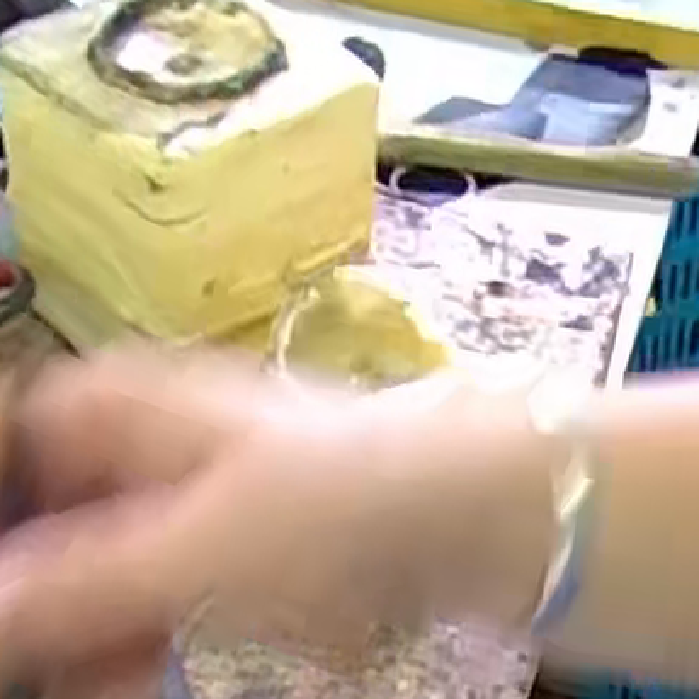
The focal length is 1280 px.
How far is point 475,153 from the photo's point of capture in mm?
672

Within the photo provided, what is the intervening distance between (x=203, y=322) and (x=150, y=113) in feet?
0.251

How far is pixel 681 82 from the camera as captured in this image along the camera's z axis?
2.433 feet

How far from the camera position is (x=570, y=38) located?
765mm

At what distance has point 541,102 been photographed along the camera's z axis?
0.711 metres

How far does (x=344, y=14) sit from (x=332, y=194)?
1.087 ft

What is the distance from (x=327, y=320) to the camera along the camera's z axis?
0.476 meters

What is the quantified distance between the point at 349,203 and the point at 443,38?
1.080ft

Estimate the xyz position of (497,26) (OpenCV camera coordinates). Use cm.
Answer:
(8.5, -18.9, 77.3)

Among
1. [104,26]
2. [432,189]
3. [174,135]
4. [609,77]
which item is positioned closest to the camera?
[174,135]

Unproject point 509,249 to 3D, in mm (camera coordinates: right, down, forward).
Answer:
(70, -44, 581)

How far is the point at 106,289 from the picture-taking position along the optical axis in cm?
47.9

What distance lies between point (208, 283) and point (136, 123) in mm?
61

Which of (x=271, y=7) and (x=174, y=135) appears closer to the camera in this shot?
(x=174, y=135)

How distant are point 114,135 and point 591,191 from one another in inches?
12.59

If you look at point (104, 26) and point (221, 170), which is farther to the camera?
point (104, 26)

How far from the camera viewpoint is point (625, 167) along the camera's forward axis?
67.2 cm

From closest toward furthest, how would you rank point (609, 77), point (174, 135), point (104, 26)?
point (174, 135) < point (104, 26) < point (609, 77)

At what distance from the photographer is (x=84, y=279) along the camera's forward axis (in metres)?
0.492

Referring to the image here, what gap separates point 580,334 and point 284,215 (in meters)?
0.150

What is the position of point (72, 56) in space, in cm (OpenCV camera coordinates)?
(-9.9, -10.4, 45.4)

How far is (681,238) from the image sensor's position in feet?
3.690

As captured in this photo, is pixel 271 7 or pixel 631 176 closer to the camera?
pixel 631 176
